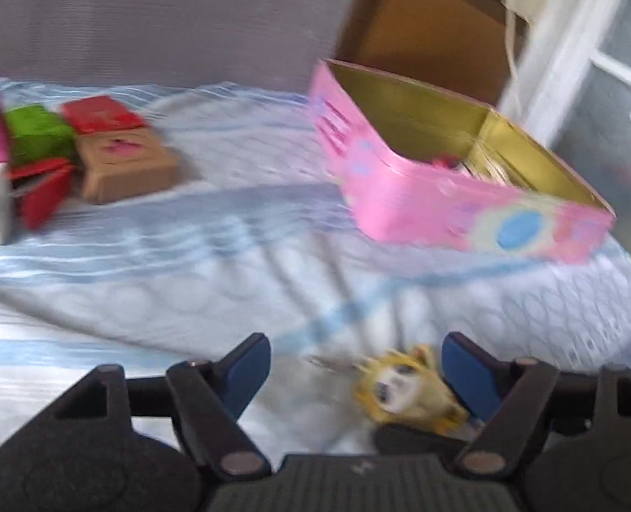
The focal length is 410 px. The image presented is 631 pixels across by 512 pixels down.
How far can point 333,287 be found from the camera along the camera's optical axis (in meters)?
0.244

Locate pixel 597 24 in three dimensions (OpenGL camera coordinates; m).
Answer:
(0.446, 0.379, -0.462)

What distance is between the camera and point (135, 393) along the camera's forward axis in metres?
0.086

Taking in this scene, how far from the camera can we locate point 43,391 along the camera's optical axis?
0.140 metres

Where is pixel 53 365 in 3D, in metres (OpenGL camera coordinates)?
(-0.117, -0.048, -0.148)

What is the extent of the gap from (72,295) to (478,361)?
19.1cm

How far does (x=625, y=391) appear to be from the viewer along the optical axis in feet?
0.226

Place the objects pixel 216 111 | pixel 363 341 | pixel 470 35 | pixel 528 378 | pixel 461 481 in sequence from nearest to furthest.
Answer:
pixel 461 481, pixel 528 378, pixel 363 341, pixel 216 111, pixel 470 35

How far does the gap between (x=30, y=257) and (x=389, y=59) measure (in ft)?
1.621

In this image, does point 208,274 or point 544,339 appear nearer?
point 208,274

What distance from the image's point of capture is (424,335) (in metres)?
0.229

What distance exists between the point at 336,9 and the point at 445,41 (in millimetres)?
177

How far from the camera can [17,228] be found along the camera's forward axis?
0.203 meters

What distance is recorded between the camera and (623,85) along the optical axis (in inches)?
17.92

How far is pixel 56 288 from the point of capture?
185 mm

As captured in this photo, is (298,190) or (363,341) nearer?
(363,341)

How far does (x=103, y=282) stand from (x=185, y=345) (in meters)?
0.060

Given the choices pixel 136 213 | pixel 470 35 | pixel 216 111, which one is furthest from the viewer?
pixel 470 35

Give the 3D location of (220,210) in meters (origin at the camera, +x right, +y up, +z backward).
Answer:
(-0.066, 0.031, -0.276)

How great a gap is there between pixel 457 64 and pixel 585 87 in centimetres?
22.6

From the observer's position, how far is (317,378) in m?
0.193

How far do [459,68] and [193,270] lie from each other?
53.7 centimetres

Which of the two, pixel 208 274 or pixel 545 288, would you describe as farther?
pixel 545 288
